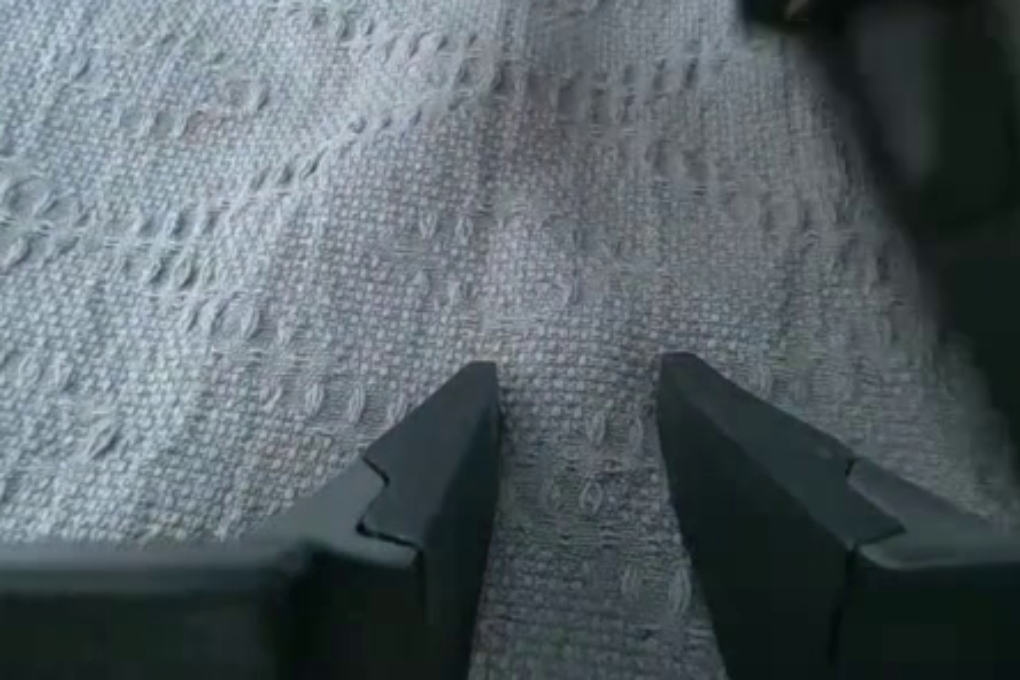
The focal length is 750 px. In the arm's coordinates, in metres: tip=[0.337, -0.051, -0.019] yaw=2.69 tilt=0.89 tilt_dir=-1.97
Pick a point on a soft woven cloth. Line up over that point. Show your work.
Soft woven cloth: at (354, 219)
Where the gripper would land: (589, 402)
Offset right in the image ≈ -0.035 m
Offset up in the image ≈ 0.026 m
Image right, in the arm's axes = (cos(yaw), sin(yaw)) = (cos(2.69), sin(2.69)) = (-0.900, 0.436)
Image up, in the arm's axes = (-sin(yaw), cos(yaw)) = (-0.436, -0.900)
Move = offset right * image right + offset up * image up = -0.035 * (-0.900, 0.436) + 0.026 * (-0.436, -0.900) = (0.020, -0.039) m
Target = tip + move = (0.337, -0.051) + (0.020, -0.039) = (0.357, -0.090) m
Distance to move = sqrt(0.020^2 + (-0.039)^2) = 0.044 m
Lined up already (within 0.02 m)? 0.044 >= 0.02, so no
